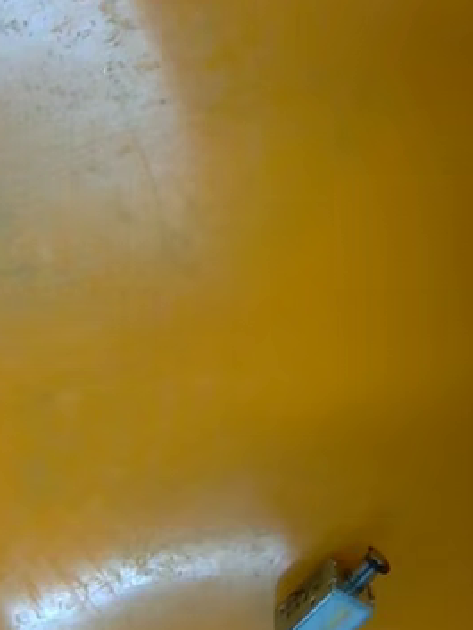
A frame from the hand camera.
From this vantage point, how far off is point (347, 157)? approximately 0.122m
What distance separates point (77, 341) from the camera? approximately 0.132m
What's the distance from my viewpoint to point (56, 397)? approximately 0.135m
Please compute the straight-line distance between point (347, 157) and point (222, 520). approximately 0.075m
